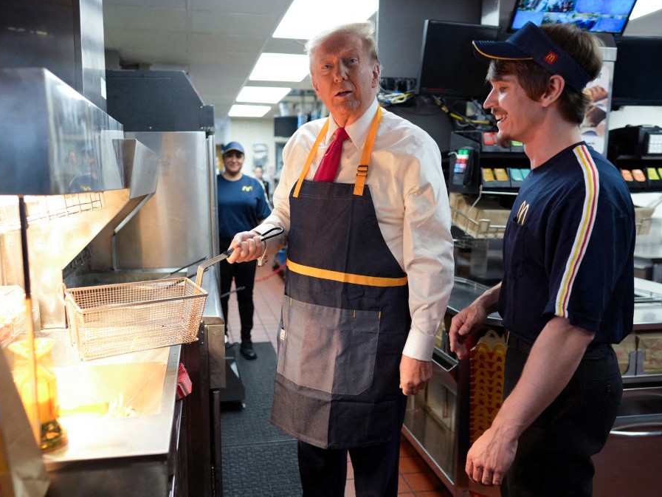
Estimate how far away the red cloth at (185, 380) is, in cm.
151.9
